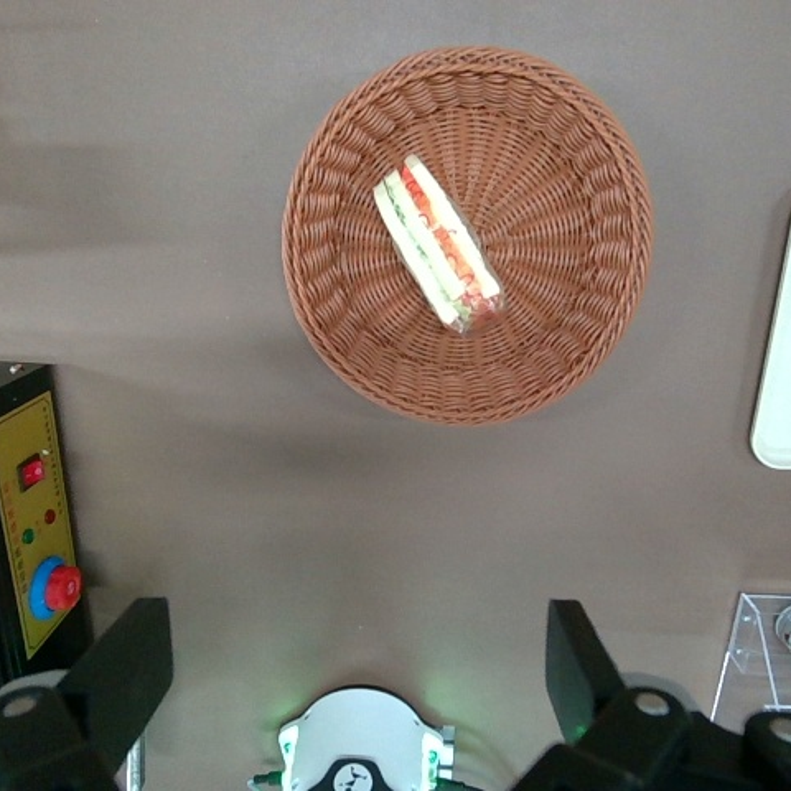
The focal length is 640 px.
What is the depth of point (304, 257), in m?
0.519
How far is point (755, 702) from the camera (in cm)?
70.8
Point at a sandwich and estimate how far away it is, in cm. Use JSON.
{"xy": [437, 243], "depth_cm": 46.4}
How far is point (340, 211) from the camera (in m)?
0.538
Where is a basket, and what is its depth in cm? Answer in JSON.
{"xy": [571, 330], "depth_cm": 55.5}
